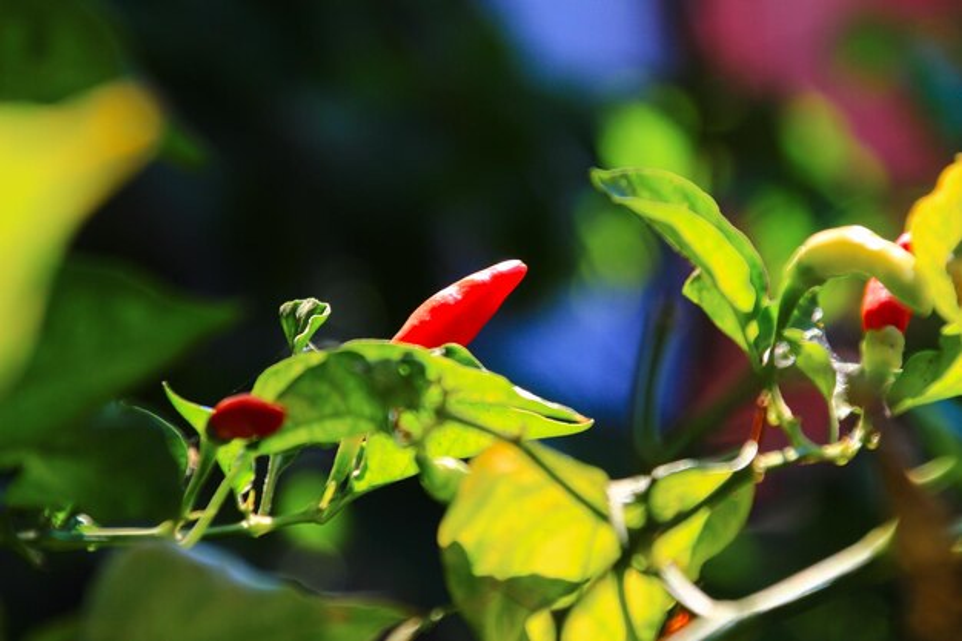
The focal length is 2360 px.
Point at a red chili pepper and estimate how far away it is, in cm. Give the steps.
Position in the image: (461, 306)
Edges: (395, 342), (526, 266)
Apparent size = √((526 − 395)² + (342 − 266)²) = 151 px
Actual size ≈ 2.4 cm
Distance = focal length × actual size / apparent size = 2360 × 2.4 / 151 = 37.5 cm
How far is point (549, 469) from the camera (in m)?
0.335
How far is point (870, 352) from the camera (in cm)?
37.3
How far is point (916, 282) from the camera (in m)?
0.352
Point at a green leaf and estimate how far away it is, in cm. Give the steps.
Position in the image: (401, 400)
Edges: (254, 388), (589, 421)
Apparent size = √((589 − 254)² + (421 − 388)²) = 337 px
Actual size ≈ 4.9 cm
Distance = focal length × actual size / apparent size = 2360 × 4.9 / 337 = 34.3 cm
